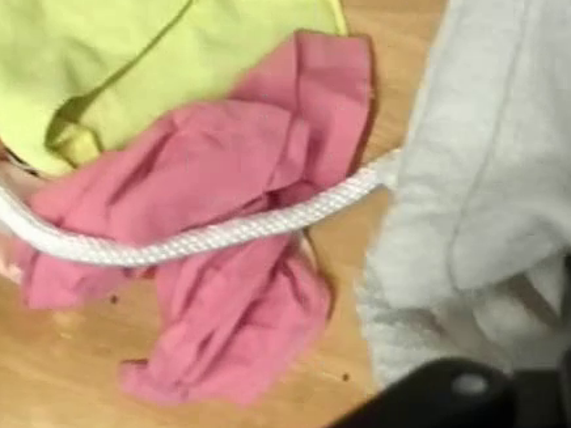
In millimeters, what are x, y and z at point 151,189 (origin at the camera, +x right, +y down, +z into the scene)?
(-65, -13, 502)

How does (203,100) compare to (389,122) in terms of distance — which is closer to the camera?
(203,100)

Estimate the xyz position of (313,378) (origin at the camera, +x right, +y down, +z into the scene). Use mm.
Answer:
(20, 111, 655)

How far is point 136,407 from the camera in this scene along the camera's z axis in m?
0.687

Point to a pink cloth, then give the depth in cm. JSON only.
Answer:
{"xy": [253, 164], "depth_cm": 51.6}

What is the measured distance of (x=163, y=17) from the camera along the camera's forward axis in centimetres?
53.8

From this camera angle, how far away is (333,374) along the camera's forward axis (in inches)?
25.66

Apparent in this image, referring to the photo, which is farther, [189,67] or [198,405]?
[198,405]

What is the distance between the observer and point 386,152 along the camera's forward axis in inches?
23.52

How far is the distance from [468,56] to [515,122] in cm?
1.6

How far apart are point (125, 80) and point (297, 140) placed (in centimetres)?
9.6

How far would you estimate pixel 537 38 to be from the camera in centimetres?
16.5

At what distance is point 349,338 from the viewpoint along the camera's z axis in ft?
2.101

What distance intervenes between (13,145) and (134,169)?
0.057 m

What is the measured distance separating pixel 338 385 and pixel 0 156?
26.0 centimetres

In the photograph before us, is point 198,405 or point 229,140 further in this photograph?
point 198,405

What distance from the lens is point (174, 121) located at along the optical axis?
512 mm

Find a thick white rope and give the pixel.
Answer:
(119, 254)

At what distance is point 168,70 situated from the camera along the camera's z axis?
0.537 m
